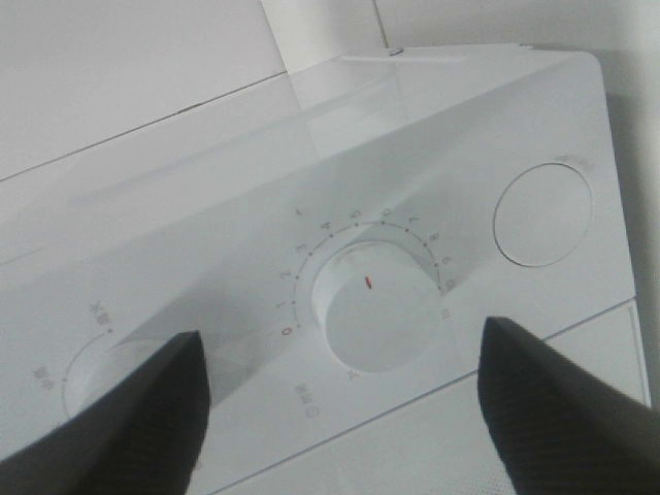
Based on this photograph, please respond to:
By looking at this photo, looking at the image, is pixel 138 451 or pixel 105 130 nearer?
pixel 138 451

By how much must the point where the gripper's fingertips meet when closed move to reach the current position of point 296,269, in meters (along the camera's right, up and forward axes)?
(-0.010, 0.019, 0.037)

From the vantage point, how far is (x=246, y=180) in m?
0.16

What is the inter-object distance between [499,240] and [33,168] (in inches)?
33.88

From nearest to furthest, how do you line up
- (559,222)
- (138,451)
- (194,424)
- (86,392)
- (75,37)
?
(138,451) → (194,424) → (86,392) → (559,222) → (75,37)

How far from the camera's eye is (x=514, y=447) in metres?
0.10

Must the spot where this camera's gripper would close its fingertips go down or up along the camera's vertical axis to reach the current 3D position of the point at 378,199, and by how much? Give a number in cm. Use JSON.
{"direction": "up", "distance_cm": 4.0}

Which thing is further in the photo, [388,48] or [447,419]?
[388,48]

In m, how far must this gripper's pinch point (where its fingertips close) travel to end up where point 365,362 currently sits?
0.03

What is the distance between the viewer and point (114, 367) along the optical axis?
0.14 m

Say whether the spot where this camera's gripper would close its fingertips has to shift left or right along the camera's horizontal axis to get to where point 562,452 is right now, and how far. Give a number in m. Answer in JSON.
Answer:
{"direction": "right", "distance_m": 0.037}

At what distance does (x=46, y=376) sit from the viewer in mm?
152

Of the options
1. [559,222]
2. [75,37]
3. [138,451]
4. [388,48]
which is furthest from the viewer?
[75,37]

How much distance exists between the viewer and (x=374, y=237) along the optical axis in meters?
0.16

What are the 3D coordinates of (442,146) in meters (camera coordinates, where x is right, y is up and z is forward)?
(0.034, 0.025, 0.155)

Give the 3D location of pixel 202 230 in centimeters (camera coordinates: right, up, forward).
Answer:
(-3.6, -0.1, 14.8)

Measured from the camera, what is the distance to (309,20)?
60.3 cm

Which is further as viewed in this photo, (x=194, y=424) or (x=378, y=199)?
(x=378, y=199)

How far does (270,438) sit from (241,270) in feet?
0.20

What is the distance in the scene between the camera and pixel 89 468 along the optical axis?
0.07m

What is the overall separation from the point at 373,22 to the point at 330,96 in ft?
0.58

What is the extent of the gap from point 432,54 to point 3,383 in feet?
0.74

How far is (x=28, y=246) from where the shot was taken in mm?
177

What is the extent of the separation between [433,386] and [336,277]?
0.205 feet

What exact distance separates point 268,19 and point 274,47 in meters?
0.04

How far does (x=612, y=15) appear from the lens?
17.1 cm

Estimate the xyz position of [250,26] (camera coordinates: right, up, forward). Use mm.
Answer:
(-132, 335, 857)
